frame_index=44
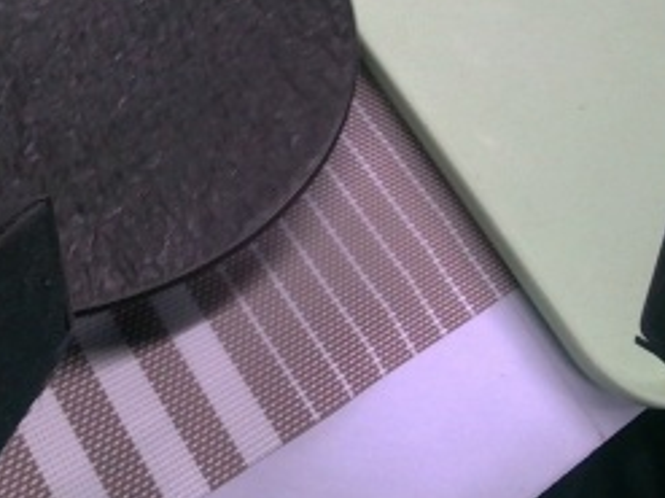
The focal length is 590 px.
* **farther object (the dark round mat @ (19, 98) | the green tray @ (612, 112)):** the green tray
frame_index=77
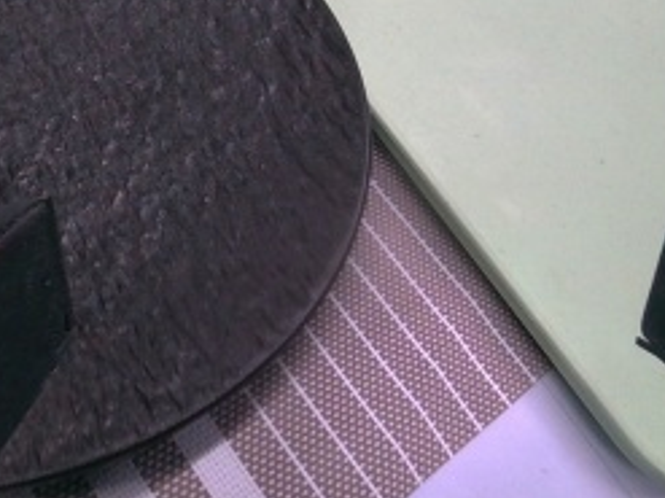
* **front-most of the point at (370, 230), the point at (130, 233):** the point at (130, 233)
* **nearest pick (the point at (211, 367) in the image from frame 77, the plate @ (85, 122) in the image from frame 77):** the point at (211, 367) in the image from frame 77
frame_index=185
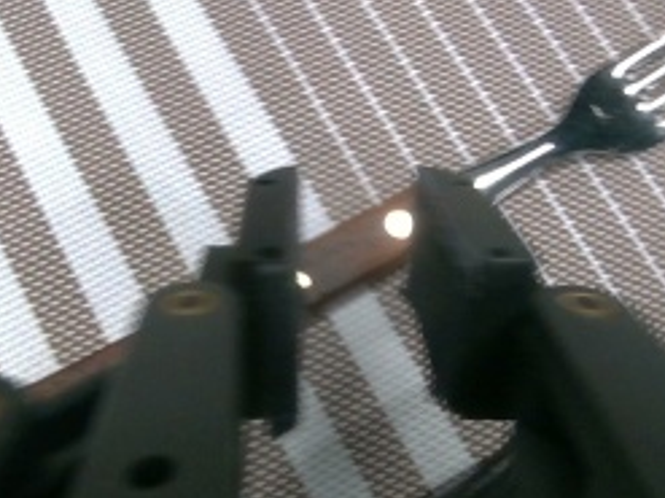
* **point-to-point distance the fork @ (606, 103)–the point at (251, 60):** 3 inches
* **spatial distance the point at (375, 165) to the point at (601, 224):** 2 inches
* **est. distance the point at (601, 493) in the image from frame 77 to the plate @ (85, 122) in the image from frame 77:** 8 inches
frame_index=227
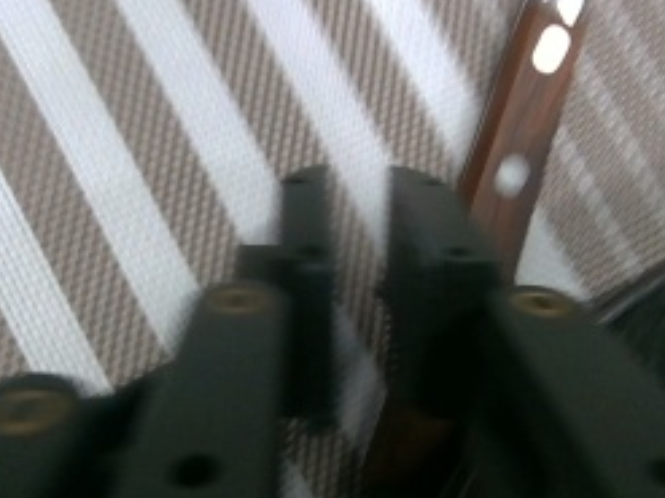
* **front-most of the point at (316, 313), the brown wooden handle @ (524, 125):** the point at (316, 313)
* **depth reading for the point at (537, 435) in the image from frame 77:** 7 inches
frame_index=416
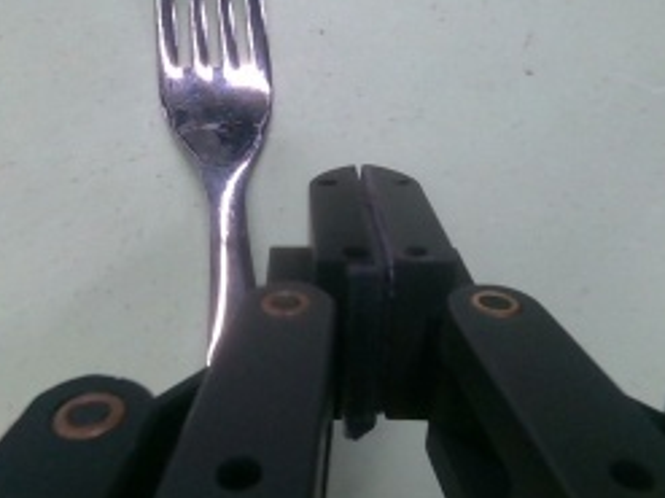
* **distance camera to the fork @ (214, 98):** 5 inches
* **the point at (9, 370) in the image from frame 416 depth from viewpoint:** 4 inches
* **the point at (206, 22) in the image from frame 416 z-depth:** 5 inches
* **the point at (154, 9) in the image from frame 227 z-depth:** 4 inches
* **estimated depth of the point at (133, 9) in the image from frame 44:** 8 inches
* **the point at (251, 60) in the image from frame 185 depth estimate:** 6 inches
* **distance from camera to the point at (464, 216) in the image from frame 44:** 8 inches
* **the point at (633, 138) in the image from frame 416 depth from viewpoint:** 6 inches
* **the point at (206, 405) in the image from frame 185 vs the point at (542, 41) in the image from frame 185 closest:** the point at (206, 405) in the image from frame 185
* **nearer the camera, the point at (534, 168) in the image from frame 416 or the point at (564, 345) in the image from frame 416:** the point at (564, 345) in the image from frame 416
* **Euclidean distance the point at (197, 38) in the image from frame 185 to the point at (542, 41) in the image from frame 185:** 3 inches
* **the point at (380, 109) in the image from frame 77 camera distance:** 8 inches
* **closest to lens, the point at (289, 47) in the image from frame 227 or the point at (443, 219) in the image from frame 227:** the point at (443, 219) in the image from frame 227
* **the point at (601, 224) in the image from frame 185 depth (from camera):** 5 inches
